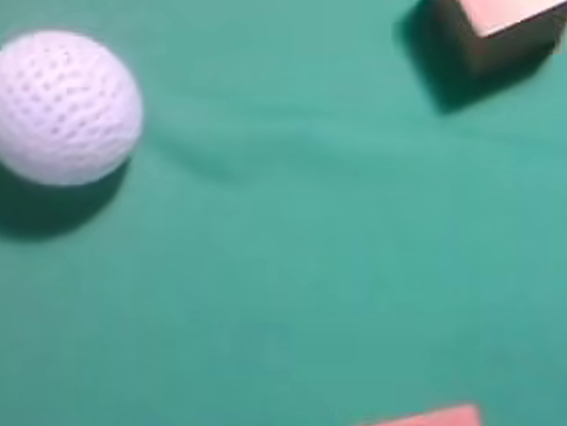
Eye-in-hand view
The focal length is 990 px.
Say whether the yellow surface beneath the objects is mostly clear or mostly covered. The surface is green, not yellow, and it is mostly clear.
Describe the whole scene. A white dimpled ball sits at the left on a green surface, with a brownish block at the top right. Part of a pinkish-red object shows at the bottom edge. The ball and the block cast dark shadows, and most of the surface is empty.
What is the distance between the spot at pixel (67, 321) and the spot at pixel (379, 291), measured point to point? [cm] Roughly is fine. 9cm
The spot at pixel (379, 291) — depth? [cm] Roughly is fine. 28cm
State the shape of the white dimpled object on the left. It is round, like a sphere.
